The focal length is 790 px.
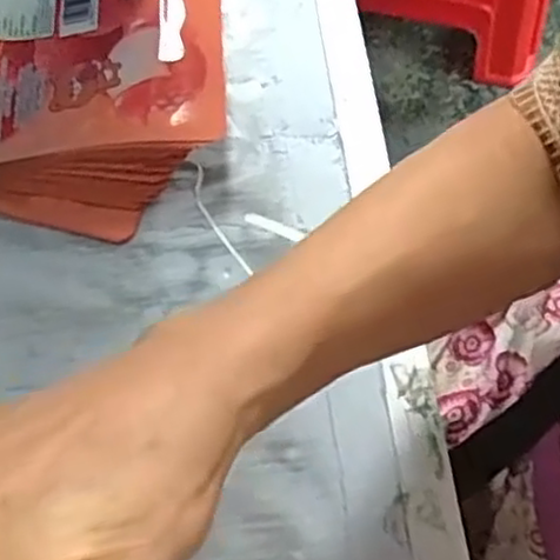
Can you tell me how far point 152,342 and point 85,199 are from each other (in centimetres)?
21.0

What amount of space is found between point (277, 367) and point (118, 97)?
0.241 meters

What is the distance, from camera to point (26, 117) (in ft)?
1.414

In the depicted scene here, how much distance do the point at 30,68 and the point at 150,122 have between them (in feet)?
0.303

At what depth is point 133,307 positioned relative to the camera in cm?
42.4

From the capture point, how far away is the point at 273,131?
0.466 meters

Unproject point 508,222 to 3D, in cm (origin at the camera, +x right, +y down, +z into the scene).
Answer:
(8.5, -2.2, 30.2)

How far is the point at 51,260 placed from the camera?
1.419 feet

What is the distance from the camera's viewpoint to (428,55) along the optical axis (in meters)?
1.259

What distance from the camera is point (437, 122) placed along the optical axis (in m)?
1.229

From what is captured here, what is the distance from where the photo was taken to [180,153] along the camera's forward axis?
0.424 metres

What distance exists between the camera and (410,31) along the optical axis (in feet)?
4.142

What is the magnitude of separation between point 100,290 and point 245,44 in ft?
0.603

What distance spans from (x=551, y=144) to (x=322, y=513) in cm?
19.9

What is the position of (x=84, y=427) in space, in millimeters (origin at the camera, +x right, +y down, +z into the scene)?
(-55, 41, 226)

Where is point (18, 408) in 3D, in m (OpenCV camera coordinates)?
(-0.079, 0.038, 0.240)

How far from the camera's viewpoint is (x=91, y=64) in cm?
44.1
